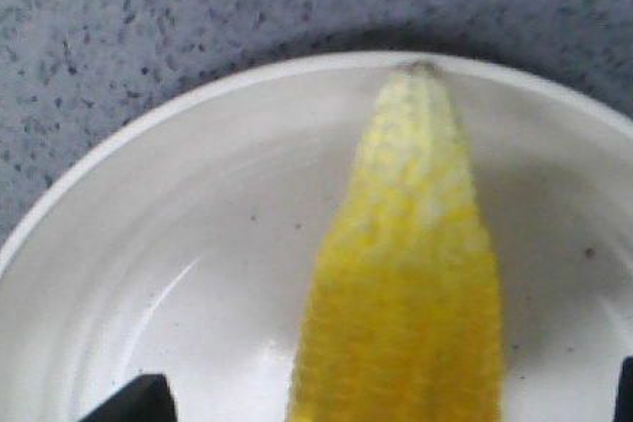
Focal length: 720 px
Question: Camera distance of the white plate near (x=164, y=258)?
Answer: That's 17.0 cm.

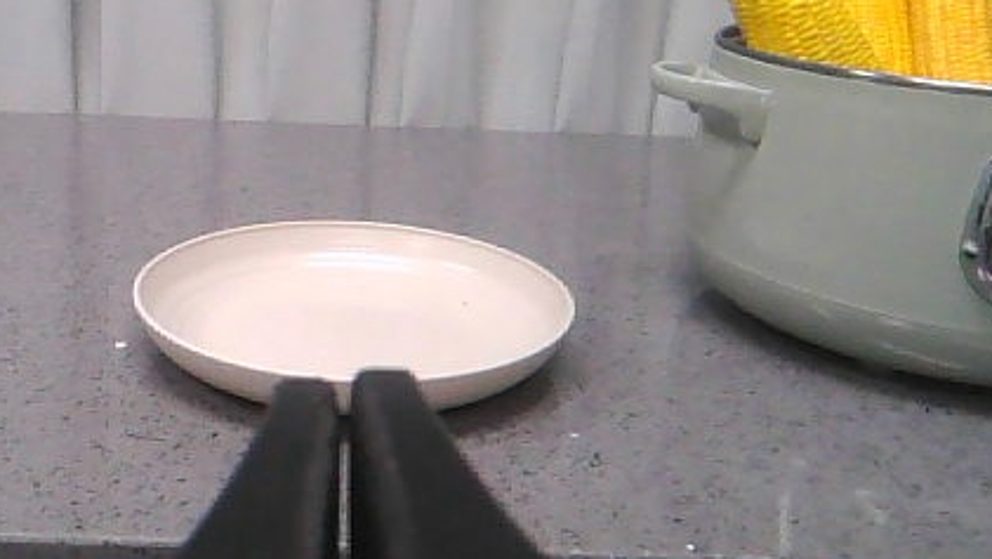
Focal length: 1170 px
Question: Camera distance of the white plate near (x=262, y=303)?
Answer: That's 54.8 cm.

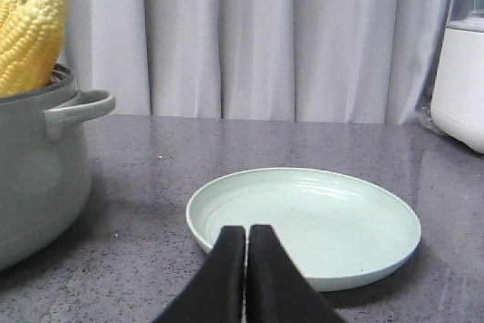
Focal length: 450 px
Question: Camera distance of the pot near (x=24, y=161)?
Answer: That's 31.2 cm.

